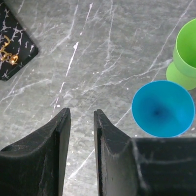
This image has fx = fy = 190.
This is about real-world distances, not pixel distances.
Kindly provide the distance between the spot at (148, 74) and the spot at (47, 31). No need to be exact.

roughly 30 centimetres

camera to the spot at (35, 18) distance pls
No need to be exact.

roughly 55 centimetres

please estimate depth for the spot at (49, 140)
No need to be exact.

roughly 9 centimetres

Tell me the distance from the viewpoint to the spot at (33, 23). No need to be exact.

roughly 55 centimetres

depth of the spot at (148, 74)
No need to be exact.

roughly 45 centimetres

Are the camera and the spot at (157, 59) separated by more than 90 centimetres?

no

